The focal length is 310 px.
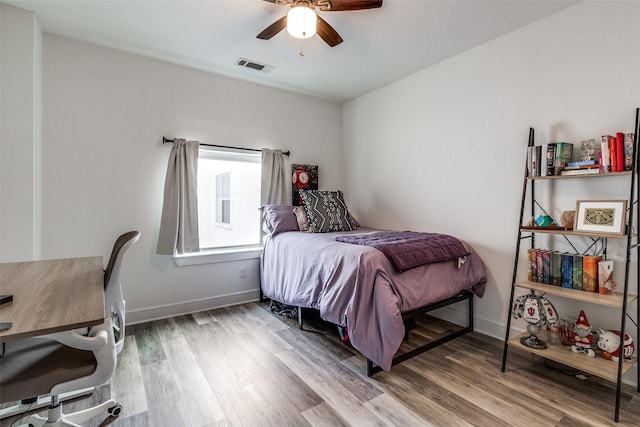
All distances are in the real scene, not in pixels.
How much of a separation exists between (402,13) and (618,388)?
2703 millimetres

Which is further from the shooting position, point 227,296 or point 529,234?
point 227,296

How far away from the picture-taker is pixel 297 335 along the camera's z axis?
2.70 metres

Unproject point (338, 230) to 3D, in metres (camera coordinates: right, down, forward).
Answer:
(0.20, 0.19, 3.38)

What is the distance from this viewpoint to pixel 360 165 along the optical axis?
4137 mm

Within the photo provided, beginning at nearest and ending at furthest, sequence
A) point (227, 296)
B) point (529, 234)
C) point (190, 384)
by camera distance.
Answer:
point (190, 384) → point (529, 234) → point (227, 296)

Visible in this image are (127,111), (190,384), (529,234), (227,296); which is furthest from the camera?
(227,296)

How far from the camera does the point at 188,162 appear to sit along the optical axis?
125 inches

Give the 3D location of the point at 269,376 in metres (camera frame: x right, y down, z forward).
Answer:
(-0.34, 1.10, 2.07)

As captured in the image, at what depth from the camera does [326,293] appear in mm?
2307

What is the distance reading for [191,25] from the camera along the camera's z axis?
8.16ft

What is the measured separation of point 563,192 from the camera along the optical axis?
7.50 feet

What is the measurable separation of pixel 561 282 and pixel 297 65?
297 cm

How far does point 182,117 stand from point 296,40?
142 centimetres

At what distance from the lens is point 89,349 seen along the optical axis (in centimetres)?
114

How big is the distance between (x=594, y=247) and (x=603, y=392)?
91 cm

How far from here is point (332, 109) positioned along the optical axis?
171 inches

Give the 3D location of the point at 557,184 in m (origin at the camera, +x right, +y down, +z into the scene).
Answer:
(1.78, -0.22, 2.31)

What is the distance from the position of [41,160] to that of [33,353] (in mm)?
2013

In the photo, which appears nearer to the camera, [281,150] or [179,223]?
[179,223]

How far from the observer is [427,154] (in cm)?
326

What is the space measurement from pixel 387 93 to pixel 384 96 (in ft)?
0.18

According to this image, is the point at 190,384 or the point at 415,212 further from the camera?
the point at 415,212
